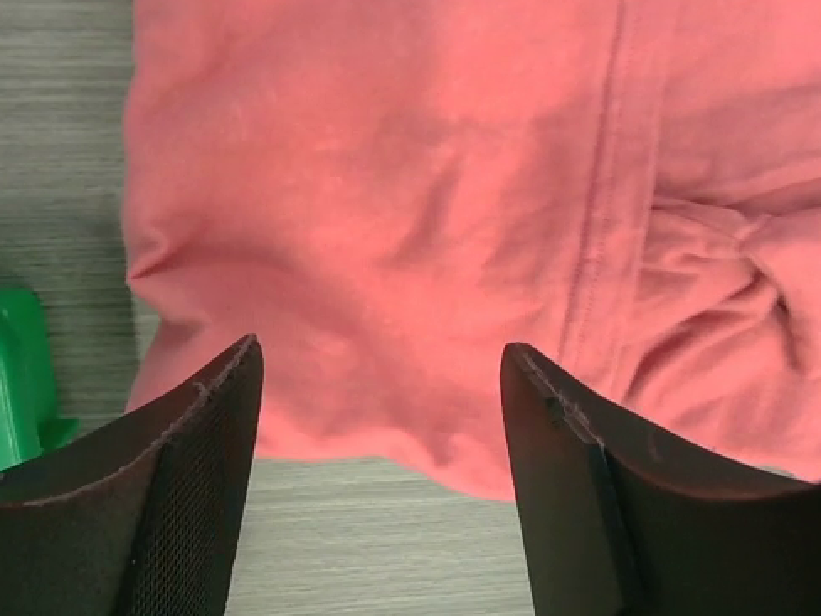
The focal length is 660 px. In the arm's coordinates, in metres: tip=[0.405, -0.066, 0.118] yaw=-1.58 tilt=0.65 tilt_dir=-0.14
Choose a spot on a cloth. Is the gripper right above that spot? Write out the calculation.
Cloth: at (604, 118)
Going straight down, the gripper lands at: (365, 270)
Gap right in the picture: about 0.088 m
Gap up in the picture: about 0.053 m
Picture right, in the arm's axes = (cos(yaw), sin(yaw)) = (cos(-1.58), sin(-1.58)) = (-0.009, -1.000)
Picture up, in the arm's axes = (-sin(yaw), cos(yaw)) = (1.000, -0.009)
Move = gap right * picture right + gap up * picture up = 0.088 * (-0.009, -1.000) + 0.053 * (1.000, -0.009) = (0.052, -0.088) m
New position = tip + move = (0.405, -0.066) + (0.052, -0.088) = (0.457, -0.154) m
Length of the move = sqrt(0.052^2 + (-0.088)^2) = 0.102 m
Lined up (within 0.02 m)? 0.102 >= 0.02, so no
